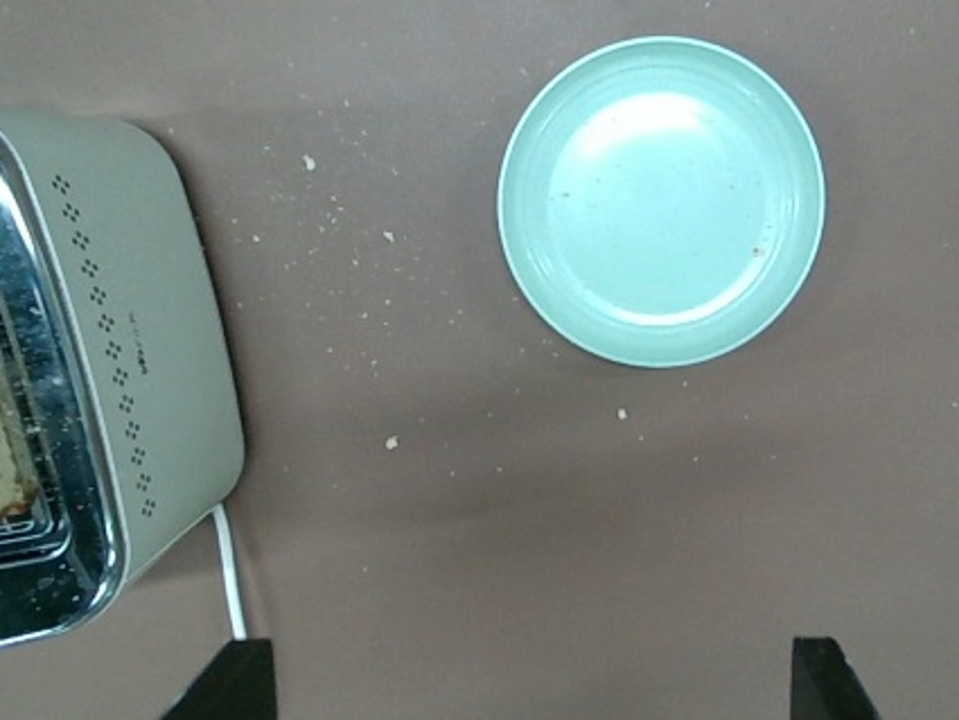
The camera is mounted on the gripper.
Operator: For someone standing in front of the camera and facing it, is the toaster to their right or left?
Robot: right
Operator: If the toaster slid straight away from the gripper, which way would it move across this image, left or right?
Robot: left
